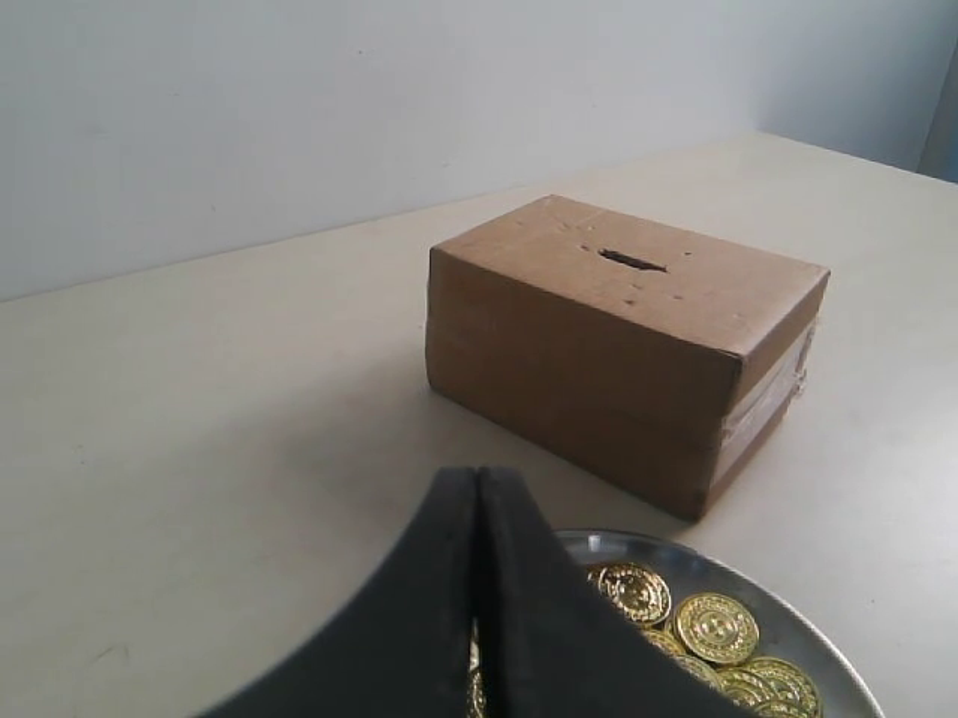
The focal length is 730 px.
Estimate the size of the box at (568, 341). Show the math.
True size ≈ 22.7 cm
Edge pixels: (429, 304), (789, 402)
Size in the image = √((789 - 429)² + (402 - 304)²) = 373 px
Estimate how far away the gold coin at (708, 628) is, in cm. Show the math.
True size ≈ 3.6 cm
Edge pixels: (675, 628), (758, 628)
Size in the image = 758 - 675 = 83 px
Depth = focal length · true size / size in the image = 730 · 3.6 / 83 = 31.7 cm
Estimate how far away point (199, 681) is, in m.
0.311
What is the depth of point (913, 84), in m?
1.271
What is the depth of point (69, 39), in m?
0.539
